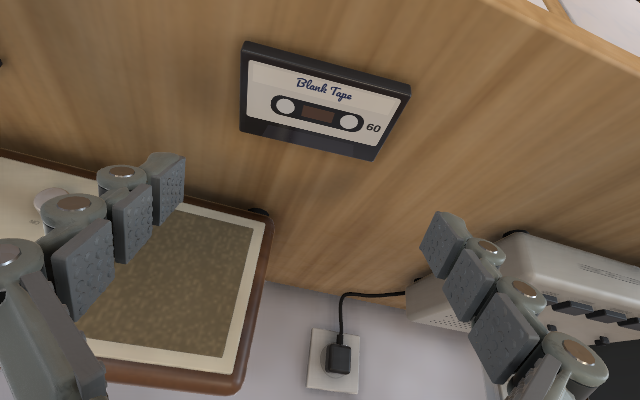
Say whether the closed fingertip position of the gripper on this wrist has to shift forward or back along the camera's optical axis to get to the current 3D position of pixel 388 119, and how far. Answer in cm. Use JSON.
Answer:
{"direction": "forward", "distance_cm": 5.0}

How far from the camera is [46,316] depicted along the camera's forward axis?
0.198ft

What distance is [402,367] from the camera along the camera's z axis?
53.2 cm

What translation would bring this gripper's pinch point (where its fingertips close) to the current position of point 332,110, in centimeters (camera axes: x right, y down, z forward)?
(1.2, -5.8, 4.9)

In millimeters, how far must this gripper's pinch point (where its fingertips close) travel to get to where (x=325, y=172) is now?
122

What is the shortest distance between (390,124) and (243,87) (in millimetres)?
94

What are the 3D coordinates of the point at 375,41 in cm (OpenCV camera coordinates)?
(3.0, -8.5, 17.0)

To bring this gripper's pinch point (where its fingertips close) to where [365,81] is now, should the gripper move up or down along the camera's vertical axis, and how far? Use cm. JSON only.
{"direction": "up", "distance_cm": 7.0}

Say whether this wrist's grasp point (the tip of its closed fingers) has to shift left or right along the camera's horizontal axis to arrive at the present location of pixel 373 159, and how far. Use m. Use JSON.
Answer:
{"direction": "right", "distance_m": 0.043}

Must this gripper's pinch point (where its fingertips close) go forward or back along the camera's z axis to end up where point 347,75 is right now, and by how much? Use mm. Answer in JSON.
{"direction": "forward", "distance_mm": 30}

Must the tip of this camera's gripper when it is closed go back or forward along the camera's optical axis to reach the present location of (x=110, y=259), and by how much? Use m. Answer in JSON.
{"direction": "back", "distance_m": 0.057}

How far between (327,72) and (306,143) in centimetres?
5.9

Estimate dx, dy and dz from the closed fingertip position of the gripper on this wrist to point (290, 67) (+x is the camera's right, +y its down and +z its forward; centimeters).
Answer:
(-1.2, -7.6, 2.6)

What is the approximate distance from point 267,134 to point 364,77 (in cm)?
7.8

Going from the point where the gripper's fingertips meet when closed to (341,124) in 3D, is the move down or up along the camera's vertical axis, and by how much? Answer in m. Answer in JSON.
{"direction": "up", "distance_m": 0.052}

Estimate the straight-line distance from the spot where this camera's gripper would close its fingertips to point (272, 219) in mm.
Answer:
182

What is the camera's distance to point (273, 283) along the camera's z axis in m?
0.530

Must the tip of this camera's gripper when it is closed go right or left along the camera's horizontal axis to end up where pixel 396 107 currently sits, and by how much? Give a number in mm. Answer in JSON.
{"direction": "right", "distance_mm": 50}

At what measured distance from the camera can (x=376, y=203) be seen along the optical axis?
0.300 meters

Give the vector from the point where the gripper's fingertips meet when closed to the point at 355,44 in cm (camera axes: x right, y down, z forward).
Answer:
(2.3, -8.7, 2.3)
